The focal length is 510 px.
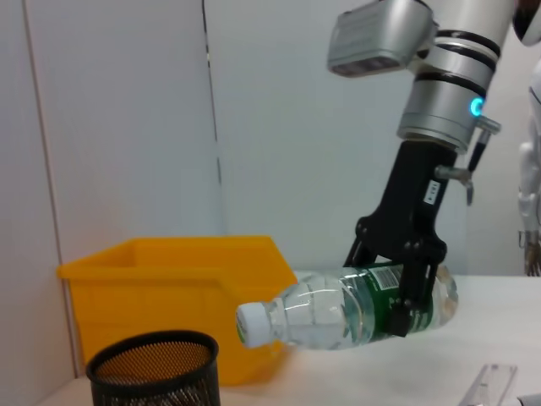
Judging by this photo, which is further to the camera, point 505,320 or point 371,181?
point 371,181

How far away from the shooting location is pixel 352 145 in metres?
0.828

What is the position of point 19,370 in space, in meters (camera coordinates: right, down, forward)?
(-0.226, 0.153, 0.478)

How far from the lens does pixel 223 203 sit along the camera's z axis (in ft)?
2.976

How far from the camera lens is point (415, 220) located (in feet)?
1.257

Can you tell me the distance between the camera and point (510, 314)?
24.39 inches

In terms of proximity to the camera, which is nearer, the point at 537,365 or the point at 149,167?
the point at 537,365

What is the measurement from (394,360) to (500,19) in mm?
329

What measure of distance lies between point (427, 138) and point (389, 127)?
1.437ft

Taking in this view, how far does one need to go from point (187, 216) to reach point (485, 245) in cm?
191.5

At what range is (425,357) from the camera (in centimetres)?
52.6

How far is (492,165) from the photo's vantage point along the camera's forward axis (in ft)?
7.421

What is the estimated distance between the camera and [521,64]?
2.157m

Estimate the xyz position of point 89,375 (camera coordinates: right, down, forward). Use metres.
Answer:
(-0.106, 0.104, 0.314)

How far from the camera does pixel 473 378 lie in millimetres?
477

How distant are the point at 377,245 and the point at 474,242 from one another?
2.134 m

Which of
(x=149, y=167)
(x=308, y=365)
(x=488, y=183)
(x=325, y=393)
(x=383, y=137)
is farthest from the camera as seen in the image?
(x=488, y=183)

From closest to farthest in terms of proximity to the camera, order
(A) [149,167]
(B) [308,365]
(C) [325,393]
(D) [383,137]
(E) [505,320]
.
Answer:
(C) [325,393] < (B) [308,365] < (E) [505,320] < (A) [149,167] < (D) [383,137]

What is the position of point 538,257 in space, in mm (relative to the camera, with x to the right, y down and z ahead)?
(1153, 223, 2194)

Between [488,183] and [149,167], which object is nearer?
[149,167]

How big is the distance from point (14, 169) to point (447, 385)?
440 mm

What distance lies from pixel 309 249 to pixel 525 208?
153.1 cm

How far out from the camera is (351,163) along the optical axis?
833 mm
